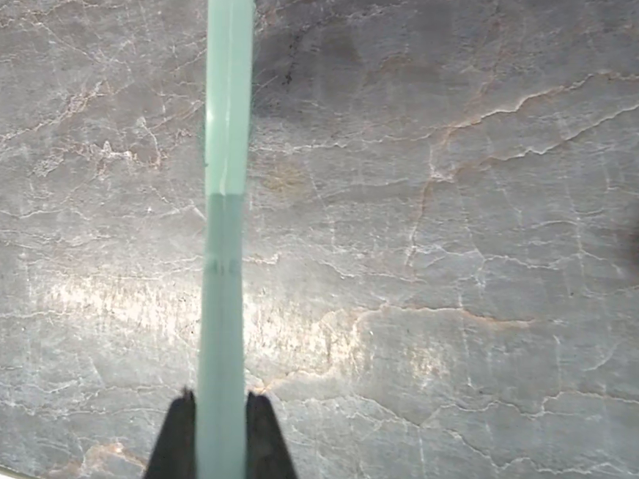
At what distance from the camera does point (x=635, y=1) appear? (in mm) -> 236 mm
Point (x=467, y=53) and point (x=490, y=472): which of them is farther from the lens? -> Point (x=490, y=472)
So how far away from us is point (x=511, y=129) in this picture? (in mm) -> 250 mm
What depth does the camera see point (x=514, y=378) at? (in mm) -> 276 mm
What's the distance to point (x=280, y=184) from the camera position? (in mm) -> 259 mm
How far is point (x=581, y=35) to point (x=280, y=184)? (in mm) -> 151 mm
Along the viewing direction, how far away is point (x=581, y=35)? (in mm) -> 240 mm
